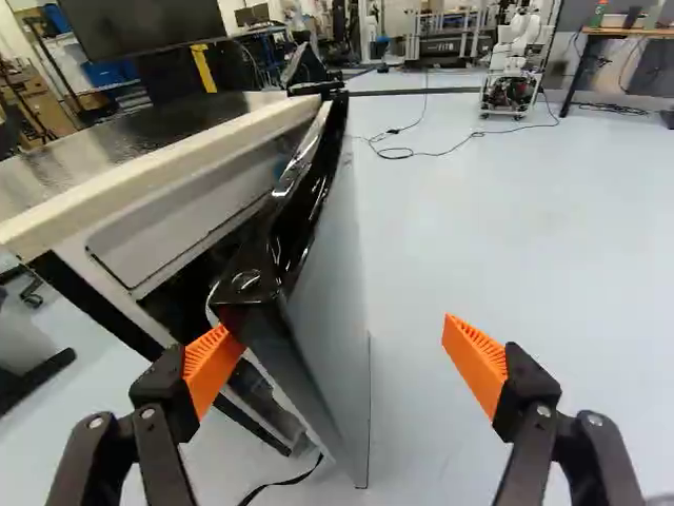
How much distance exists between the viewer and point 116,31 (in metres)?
2.47

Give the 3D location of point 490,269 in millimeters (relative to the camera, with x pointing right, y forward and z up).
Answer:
(649, 1143, -32)

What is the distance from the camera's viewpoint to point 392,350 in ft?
2.82

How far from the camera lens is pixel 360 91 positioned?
4.42m

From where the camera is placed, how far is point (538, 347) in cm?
87.0

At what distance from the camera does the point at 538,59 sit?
7.723ft

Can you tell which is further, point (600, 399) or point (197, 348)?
point (600, 399)

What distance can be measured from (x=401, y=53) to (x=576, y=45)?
4677 millimetres

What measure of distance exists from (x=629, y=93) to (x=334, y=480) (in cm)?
420.1

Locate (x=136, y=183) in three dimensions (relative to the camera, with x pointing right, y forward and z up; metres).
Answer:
(-0.200, 0.236, 0.074)

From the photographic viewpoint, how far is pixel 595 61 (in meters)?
2.49

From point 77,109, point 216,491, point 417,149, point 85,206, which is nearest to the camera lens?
point 85,206

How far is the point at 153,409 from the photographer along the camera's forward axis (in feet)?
0.33

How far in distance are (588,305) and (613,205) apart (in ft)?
2.93

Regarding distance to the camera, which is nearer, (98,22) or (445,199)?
(445,199)

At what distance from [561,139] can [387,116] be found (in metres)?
1.86

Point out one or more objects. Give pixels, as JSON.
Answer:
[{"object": "fridge door", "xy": [282, 237]}]

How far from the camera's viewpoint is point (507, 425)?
11.3cm
